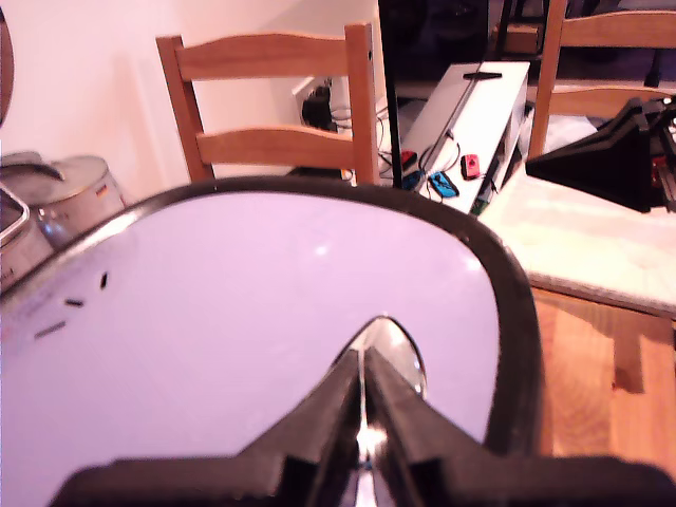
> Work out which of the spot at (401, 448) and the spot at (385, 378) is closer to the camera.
the spot at (401, 448)
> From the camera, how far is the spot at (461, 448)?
approximately 3.2 in
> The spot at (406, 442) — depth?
approximately 3.3 in
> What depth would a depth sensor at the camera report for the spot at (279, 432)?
approximately 3.5 in
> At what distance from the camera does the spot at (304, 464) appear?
approximately 2.6 in
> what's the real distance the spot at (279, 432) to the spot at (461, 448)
approximately 1.3 in
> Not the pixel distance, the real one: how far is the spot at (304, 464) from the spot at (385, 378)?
approximately 1.8 in
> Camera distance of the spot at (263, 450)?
approximately 3.2 in
